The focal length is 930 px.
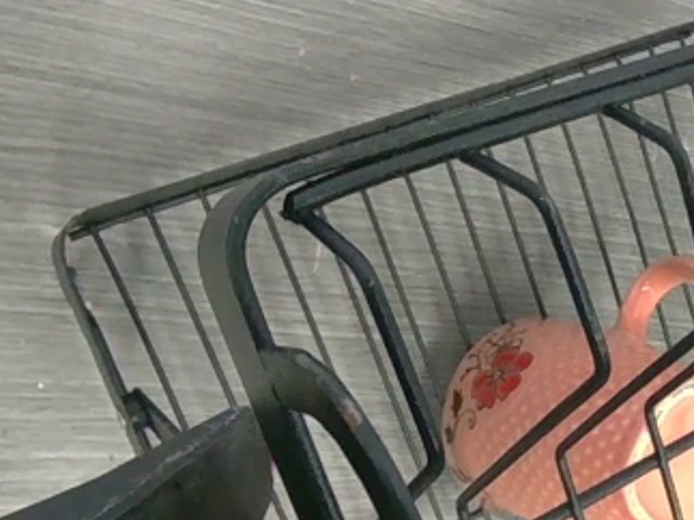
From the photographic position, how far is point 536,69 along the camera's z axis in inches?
15.32

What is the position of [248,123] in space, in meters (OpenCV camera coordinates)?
(-0.033, -0.048, 0.354)

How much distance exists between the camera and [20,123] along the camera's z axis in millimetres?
333

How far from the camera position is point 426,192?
373mm

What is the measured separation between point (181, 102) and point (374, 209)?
0.077 m

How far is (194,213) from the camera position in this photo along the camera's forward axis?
34.9cm

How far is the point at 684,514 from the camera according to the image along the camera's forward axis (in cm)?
26.1

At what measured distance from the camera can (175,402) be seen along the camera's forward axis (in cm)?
34.5

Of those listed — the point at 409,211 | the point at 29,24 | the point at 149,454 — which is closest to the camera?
the point at 149,454

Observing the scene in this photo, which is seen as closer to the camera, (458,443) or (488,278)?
(458,443)

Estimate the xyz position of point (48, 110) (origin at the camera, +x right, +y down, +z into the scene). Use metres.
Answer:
(-0.093, -0.048, 0.335)

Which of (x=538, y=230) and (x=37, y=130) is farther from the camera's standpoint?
(x=538, y=230)

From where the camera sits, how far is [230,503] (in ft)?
0.441

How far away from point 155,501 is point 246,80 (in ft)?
0.850

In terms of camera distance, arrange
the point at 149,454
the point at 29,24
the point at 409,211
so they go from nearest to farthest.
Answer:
the point at 149,454, the point at 29,24, the point at 409,211

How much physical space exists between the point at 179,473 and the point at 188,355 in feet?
0.756

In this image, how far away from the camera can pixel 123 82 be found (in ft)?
1.121

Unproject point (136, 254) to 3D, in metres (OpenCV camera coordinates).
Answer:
(-0.069, -0.001, 0.343)

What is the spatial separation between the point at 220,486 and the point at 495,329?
0.250m

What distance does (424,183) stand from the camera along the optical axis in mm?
373

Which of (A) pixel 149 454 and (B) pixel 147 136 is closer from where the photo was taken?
(A) pixel 149 454

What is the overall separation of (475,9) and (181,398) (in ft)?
0.619

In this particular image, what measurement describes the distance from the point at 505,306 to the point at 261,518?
25.2cm
